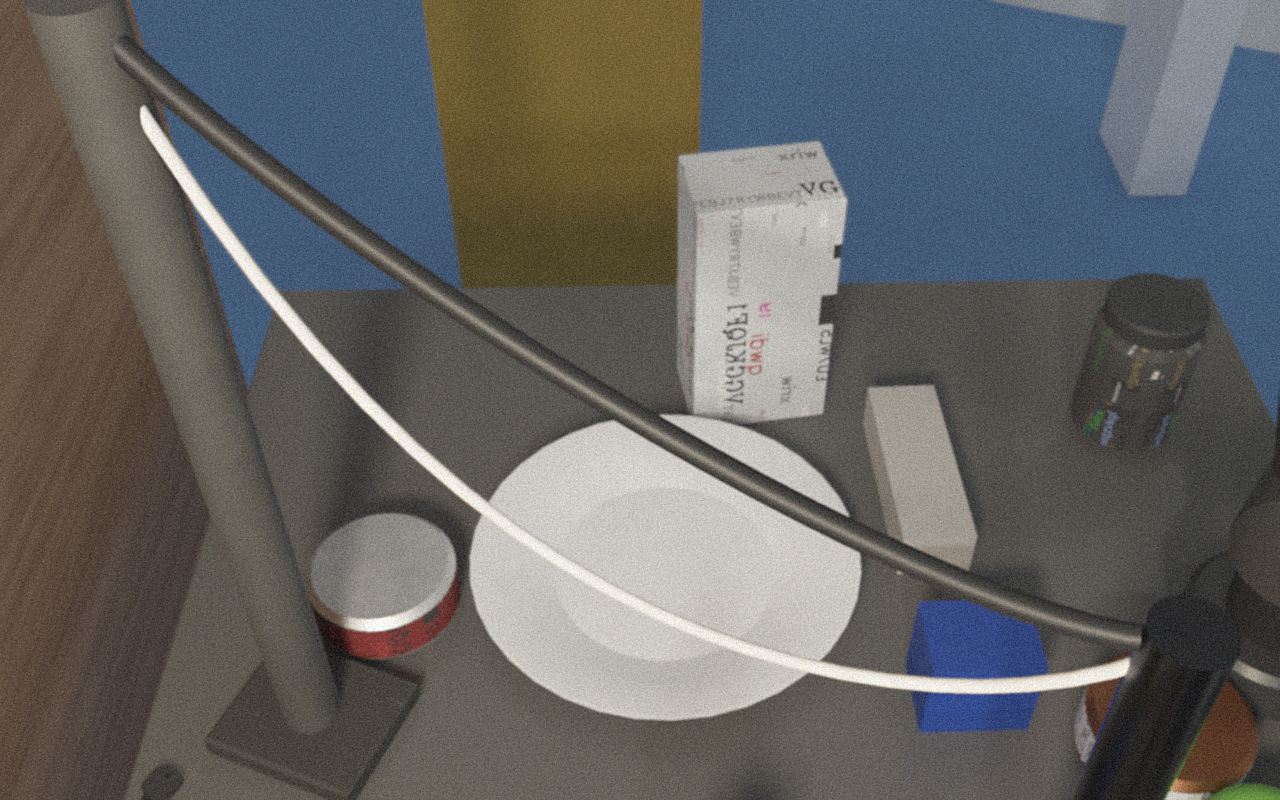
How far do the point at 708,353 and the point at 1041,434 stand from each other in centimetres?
23.0

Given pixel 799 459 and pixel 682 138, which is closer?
pixel 799 459

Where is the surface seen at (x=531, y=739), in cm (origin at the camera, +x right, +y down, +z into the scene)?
(-5.8, 18.2, 70.7)

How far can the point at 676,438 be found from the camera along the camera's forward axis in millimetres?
445

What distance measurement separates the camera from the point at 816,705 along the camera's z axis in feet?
2.362

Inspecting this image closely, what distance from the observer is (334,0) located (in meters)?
3.303

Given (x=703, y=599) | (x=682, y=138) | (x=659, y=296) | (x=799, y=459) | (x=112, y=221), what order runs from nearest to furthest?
1. (x=112, y=221)
2. (x=703, y=599)
3. (x=799, y=459)
4. (x=659, y=296)
5. (x=682, y=138)

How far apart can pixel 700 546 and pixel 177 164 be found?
42.9cm

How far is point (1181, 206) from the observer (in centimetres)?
262.5

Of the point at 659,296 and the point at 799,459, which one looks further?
the point at 659,296

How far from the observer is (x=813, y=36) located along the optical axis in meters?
3.137

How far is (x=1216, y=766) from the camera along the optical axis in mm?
651

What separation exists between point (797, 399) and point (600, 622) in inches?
8.33

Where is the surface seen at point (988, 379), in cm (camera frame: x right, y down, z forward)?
(23.9, -1.4, 90.4)

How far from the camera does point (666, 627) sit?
0.754 metres

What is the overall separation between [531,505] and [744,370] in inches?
6.33

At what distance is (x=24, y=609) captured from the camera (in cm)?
68.6
